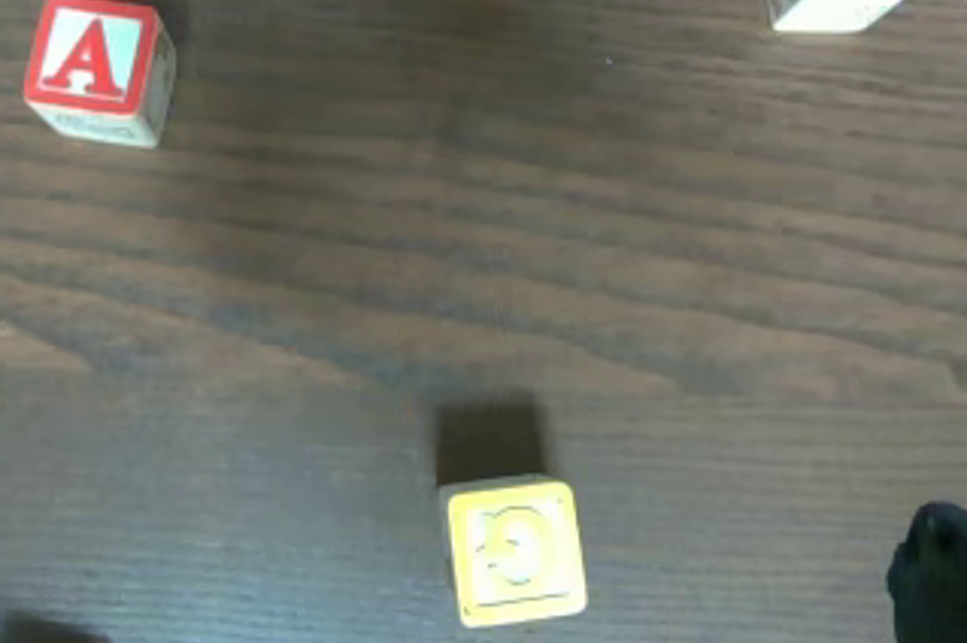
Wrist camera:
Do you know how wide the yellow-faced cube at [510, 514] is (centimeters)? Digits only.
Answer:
3.0
